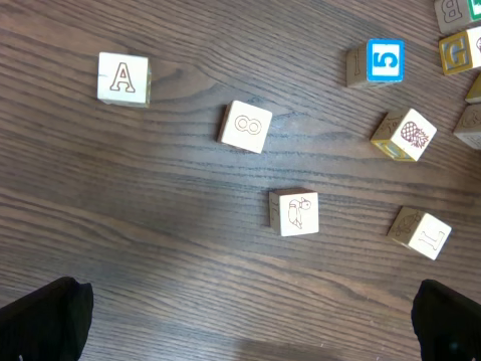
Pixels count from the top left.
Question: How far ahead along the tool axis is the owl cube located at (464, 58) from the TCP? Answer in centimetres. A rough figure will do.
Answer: about 21 cm

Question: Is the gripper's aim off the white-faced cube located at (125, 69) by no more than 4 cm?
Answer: no

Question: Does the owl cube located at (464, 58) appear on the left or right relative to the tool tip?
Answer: right

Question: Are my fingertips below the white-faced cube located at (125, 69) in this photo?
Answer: yes

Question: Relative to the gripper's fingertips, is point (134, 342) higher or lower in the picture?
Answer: lower

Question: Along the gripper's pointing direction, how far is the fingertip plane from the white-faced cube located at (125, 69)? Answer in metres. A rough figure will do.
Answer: about 0.15 m

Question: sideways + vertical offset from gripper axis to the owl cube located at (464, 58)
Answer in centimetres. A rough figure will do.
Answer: 18 cm to the right, 5 cm up

